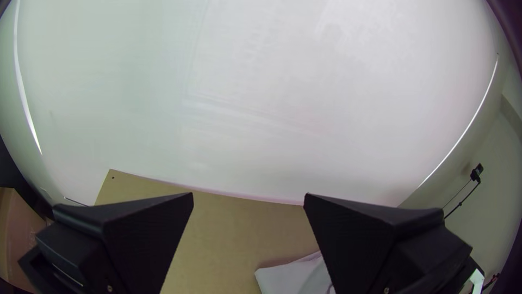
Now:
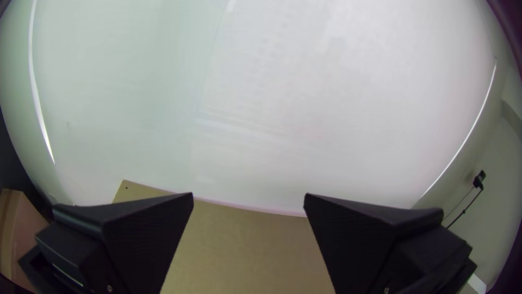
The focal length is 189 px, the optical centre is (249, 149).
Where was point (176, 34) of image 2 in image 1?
[162, 11]
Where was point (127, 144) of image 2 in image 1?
[113, 132]
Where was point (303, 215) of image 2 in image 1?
[300, 205]
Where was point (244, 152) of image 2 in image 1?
[237, 137]
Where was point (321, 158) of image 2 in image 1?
[320, 144]
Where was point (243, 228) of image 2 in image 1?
[237, 219]
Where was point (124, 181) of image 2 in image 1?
[110, 171]
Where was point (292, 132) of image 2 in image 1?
[289, 115]
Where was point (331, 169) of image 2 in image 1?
[330, 156]
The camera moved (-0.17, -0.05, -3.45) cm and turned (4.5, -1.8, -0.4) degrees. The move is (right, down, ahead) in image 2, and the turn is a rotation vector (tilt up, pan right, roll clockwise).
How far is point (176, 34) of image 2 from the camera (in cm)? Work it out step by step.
In image 1: (162, 11)
Lens distortion: too large to triangulate
Depth ≈ 27.7 cm
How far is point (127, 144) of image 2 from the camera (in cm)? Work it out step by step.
In image 1: (113, 132)
Lens distortion: too large to triangulate
Depth ≈ 42.0 cm
